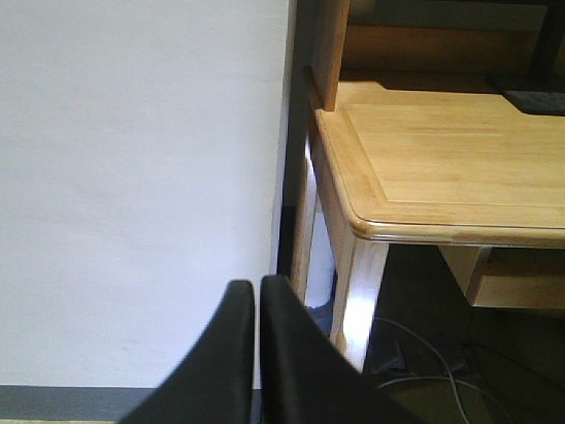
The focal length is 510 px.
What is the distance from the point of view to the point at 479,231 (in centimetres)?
52.4

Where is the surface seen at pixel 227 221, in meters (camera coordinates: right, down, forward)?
(-0.092, 0.016, 0.849)

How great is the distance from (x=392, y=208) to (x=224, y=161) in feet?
1.09

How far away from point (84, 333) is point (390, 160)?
2.206ft

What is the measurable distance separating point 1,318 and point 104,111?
18.55 inches

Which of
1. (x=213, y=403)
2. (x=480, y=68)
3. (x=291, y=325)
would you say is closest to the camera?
(x=213, y=403)

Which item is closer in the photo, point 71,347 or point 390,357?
point 71,347

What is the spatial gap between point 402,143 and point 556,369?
3.213 feet

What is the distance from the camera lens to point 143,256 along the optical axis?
87.7 centimetres

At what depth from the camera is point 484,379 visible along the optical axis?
1.30m

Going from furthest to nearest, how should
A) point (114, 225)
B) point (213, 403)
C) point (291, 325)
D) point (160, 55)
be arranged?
point (114, 225) → point (160, 55) → point (291, 325) → point (213, 403)

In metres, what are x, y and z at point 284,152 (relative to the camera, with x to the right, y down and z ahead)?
(0.003, -0.094, 0.803)

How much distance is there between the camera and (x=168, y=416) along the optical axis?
67 mm

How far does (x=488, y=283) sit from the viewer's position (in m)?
0.57

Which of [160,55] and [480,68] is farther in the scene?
[480,68]

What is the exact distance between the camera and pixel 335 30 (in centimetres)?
69.5

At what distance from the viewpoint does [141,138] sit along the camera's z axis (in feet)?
2.50

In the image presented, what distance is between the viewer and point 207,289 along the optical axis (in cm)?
92.5

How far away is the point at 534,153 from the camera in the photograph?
26.64 inches

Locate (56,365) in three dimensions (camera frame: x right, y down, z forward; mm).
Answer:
(-445, 302, 1007)

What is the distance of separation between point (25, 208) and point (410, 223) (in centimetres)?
61.9

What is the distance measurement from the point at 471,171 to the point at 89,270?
639mm

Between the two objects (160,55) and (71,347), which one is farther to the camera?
(71,347)
